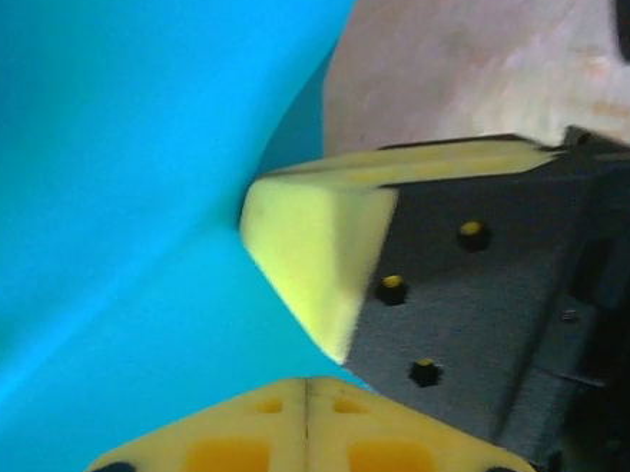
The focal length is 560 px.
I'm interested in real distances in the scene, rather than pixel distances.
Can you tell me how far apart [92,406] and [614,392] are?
100 millimetres

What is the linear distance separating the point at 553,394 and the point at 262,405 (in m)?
0.060

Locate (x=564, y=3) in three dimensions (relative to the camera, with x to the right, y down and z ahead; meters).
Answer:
(0.111, -0.104, 0.245)

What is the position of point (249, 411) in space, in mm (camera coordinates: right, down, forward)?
(-9, 24, 79)

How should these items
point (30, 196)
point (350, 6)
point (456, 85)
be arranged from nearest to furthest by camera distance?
point (30, 196) → point (350, 6) → point (456, 85)

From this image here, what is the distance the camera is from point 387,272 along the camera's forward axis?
0.103 meters

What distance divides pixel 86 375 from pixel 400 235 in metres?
0.066

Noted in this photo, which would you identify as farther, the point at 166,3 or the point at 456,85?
the point at 456,85

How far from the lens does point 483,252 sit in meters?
0.100

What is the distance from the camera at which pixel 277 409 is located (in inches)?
3.23

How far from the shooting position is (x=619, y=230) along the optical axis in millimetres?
100

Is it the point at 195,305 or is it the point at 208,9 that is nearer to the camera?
the point at 208,9

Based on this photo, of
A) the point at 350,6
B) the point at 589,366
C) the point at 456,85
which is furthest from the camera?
the point at 456,85

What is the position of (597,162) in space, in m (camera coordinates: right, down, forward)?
(0.052, -0.014, 0.103)

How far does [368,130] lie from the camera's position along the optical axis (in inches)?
6.23

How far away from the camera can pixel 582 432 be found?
111 millimetres

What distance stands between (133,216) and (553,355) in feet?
0.273

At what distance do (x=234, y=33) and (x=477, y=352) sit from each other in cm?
7.8

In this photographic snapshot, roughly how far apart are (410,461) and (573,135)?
0.372 feet

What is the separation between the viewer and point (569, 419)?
11.3 cm

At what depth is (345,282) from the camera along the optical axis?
0.340ft

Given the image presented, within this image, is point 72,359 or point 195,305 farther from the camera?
point 195,305

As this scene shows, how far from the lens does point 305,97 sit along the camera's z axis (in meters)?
0.133
